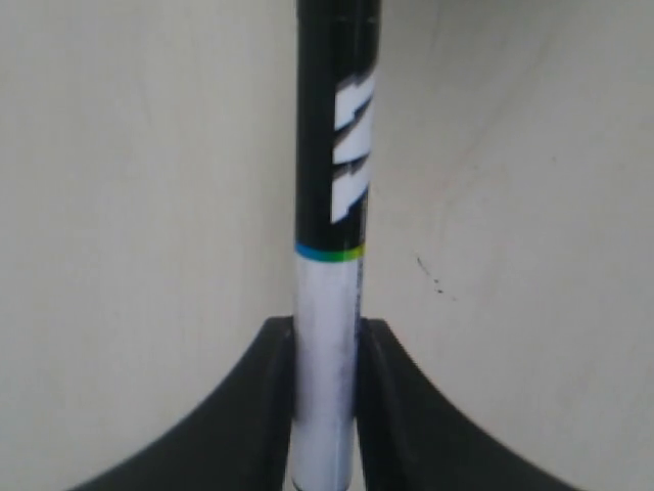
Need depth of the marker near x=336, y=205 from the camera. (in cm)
9.0cm.

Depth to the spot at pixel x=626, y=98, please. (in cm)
14.3cm.

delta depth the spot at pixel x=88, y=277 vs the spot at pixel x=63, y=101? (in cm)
3.4cm.

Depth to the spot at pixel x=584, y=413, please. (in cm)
20.6cm.

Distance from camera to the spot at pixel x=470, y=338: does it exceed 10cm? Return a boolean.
True

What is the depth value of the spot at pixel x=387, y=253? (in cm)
17.5cm.

